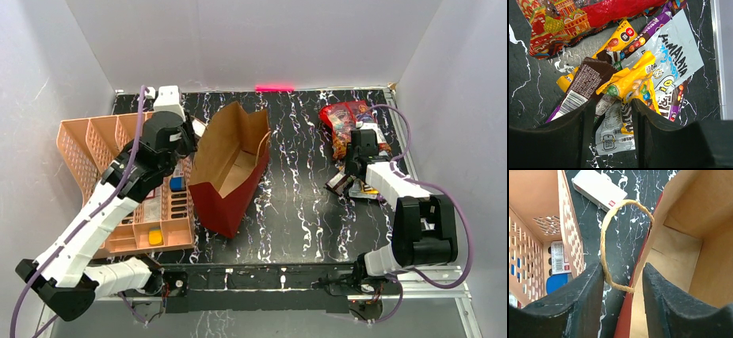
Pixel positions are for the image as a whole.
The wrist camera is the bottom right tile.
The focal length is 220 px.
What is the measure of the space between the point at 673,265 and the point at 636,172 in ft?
0.802

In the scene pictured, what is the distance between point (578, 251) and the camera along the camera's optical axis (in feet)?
1.160

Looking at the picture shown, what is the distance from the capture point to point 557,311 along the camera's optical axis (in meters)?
0.068

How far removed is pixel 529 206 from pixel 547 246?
16.6 centimetres

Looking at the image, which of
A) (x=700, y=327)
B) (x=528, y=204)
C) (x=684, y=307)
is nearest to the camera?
(x=700, y=327)

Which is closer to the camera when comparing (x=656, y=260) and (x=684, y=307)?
(x=684, y=307)

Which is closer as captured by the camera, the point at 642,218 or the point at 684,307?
the point at 684,307

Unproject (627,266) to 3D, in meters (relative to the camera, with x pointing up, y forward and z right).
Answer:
(-0.027, 0.469, 0.014)

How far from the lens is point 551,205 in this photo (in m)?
0.306

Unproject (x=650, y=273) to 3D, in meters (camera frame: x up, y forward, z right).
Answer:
(-0.011, 0.119, 0.016)

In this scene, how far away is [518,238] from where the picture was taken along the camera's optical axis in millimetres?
313

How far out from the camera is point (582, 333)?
8.5 centimetres

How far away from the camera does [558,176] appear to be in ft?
0.694

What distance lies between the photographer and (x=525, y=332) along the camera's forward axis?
4.6 centimetres

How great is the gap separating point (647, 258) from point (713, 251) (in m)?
0.135

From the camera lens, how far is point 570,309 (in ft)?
0.238

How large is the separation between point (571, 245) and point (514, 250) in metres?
0.096

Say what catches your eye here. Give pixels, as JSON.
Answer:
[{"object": "thin brown cord handle", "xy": [606, 219]}]
